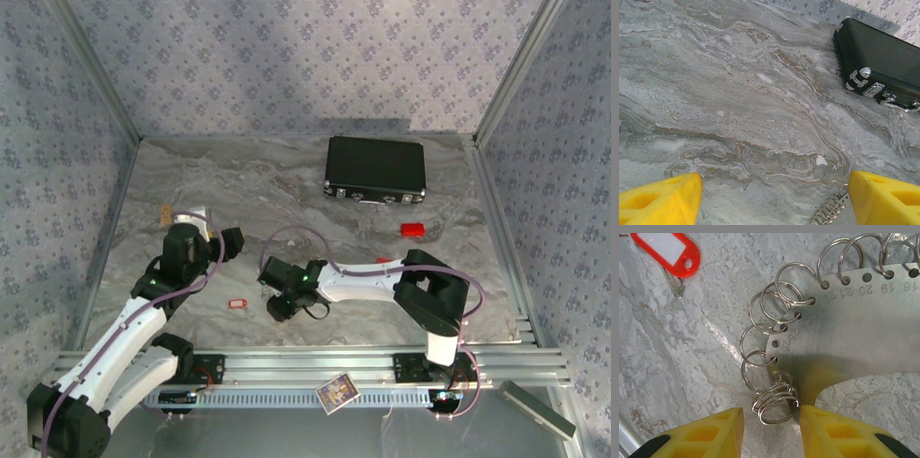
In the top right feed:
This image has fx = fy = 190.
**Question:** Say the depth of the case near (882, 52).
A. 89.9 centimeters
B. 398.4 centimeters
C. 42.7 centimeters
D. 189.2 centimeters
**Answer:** C

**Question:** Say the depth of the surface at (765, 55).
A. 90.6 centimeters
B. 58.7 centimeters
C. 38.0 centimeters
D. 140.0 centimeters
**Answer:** C

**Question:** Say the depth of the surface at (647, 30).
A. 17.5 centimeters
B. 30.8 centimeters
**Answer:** B

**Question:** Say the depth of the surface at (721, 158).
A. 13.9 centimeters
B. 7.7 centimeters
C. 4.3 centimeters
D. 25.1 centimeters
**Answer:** D

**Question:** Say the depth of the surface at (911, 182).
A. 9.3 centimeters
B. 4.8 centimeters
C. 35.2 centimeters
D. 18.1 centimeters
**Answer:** C

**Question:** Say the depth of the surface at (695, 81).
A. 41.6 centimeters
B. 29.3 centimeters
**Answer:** B

